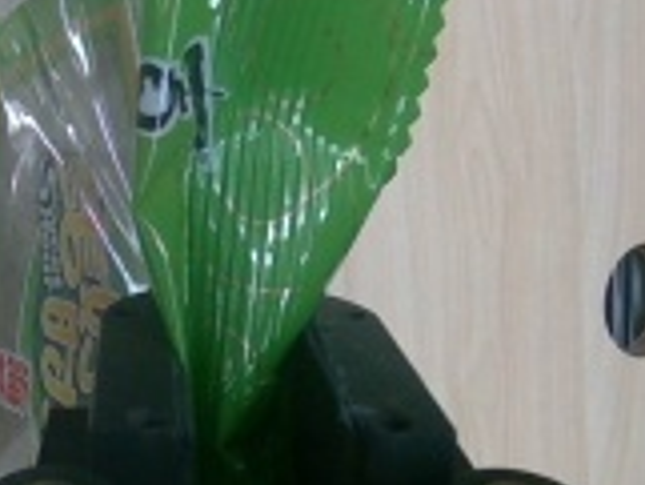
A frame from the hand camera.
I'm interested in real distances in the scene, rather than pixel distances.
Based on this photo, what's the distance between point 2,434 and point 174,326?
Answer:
Approx. 8.3cm.
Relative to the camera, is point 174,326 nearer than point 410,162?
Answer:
Yes.
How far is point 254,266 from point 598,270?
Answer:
Approx. 32.4cm.
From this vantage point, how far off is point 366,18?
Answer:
Approx. 8.3cm.
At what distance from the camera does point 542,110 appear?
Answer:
Approx. 36.9cm.
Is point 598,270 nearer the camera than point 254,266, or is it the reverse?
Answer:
Point 254,266.
